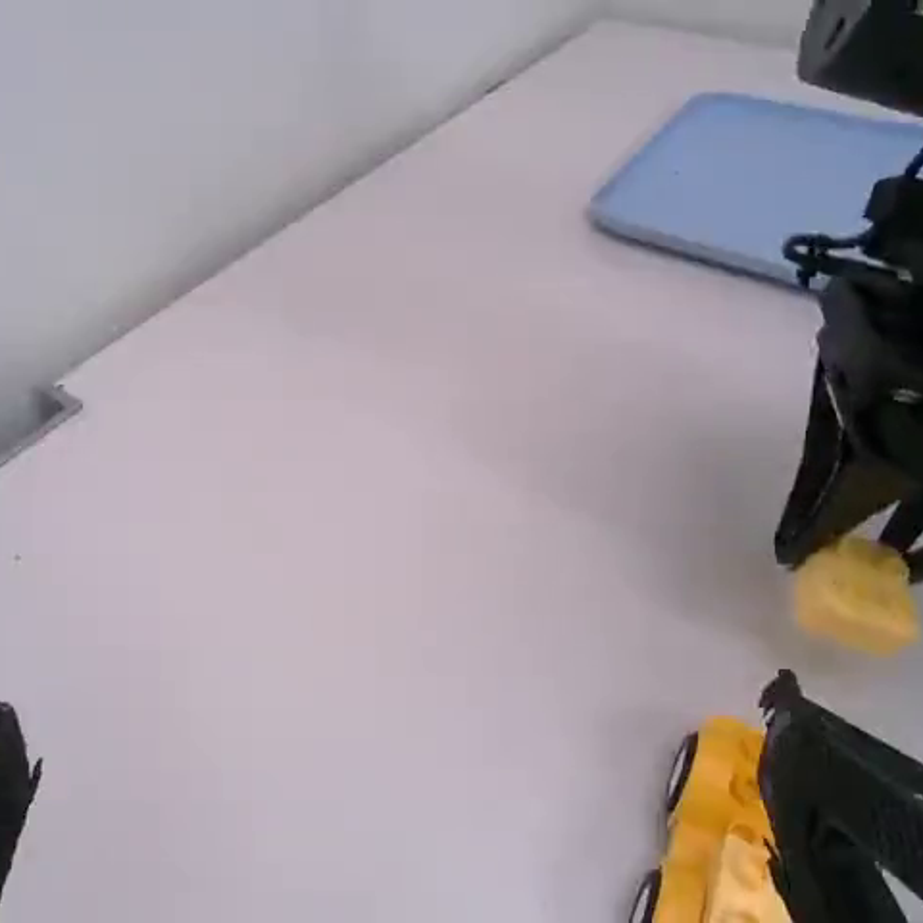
Query: Work out how far the gripper fingertips are from the small yellow block at <850, 587>. Use meters.
Result: 0.238 metres
